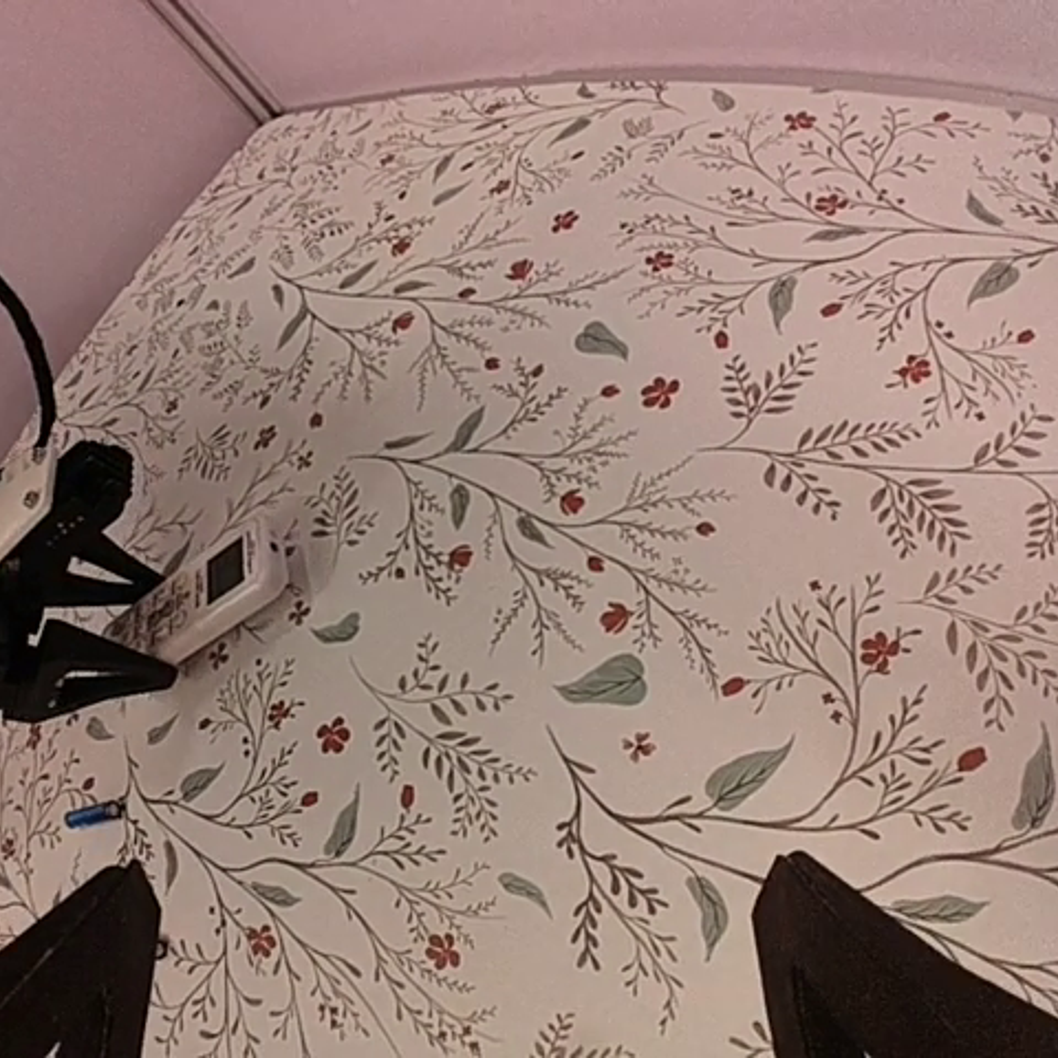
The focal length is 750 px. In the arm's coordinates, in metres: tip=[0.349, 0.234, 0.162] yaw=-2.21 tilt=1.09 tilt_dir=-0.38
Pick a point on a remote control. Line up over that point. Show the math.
Remote control: at (236, 578)
Going straight down, the gripper lands at: (672, 931)
Gap right in the picture ≈ -0.169 m
Gap up in the picture ≈ 0.161 m
Picture right, in the arm's axes = (cos(yaw), sin(yaw)) = (cos(-2.21), sin(-2.21)) = (-0.597, -0.803)
Picture up, in the arm's axes = (-sin(yaw), cos(yaw)) = (0.803, -0.597)
Move = gap right × picture right + gap up × picture up = -0.169 × (-0.597, -0.803) + 0.161 × (0.803, -0.597) = (0.230, 0.040) m
Target = tip + move = (0.349, 0.234) + (0.230, 0.040) = (0.579, 0.274) m
Distance to move = √(0.230² + 0.040²) = 0.233 m
Already lined up (within 0.02 m)? 0.233 ≥ 0.02, so no
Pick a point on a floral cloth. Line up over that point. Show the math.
Floral cloth: at (684, 428)
Going straight down, the gripper lands at: (672, 931)
Gap right in the picture ≈ 0.036 m
Gap up in the picture ≈ 0.185 m
Picture right, in the arm's axes = (cos(yaw), sin(yaw)) = (cos(-2.21), sin(-2.21)) = (-0.597, -0.803)
Picture up, in the arm's axes = (-sin(yaw), cos(yaw)) = (0.803, -0.597)
Move = gap right × picture right + gap up × picture up = 0.036 × (-0.597, -0.803) + 0.185 × (0.803, -0.597) = (0.127, -0.139) m
Target = tip + move = (0.349, 0.234) + (0.127, -0.139) = (0.476, 0.095) m
Distance to move = √(0.127² + (-0.139)²) = 0.188 m
Already lined up (within 0.02 m)? 0.188 ≥ 0.02, so no
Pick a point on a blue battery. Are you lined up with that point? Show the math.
Blue battery: at (100, 814)
Going straight down, the gripper lands at: (672, 931)
Gap right in the picture ≈ -0.292 m
Gap up in the picture ≈ 0.066 m
Picture right, in the arm's axes = (cos(yaw), sin(yaw)) = (cos(-2.21), sin(-2.21)) = (-0.597, -0.803)
Picture up, in the arm's axes = (-sin(yaw), cos(yaw)) = (0.803, -0.597)
Move = gap right × picture right + gap up × picture up = -0.292 × (-0.597, -0.803) + 0.066 × (0.803, -0.597) = (0.227, 0.195) m
Target = tip + move = (0.349, 0.234) + (0.227, 0.195) = (0.576, 0.429) m
Distance to move = √(0.227² + 0.195²) = 0.299 m
Lined up (within 0.02 m)? 0.299 ≥ 0.02, so no
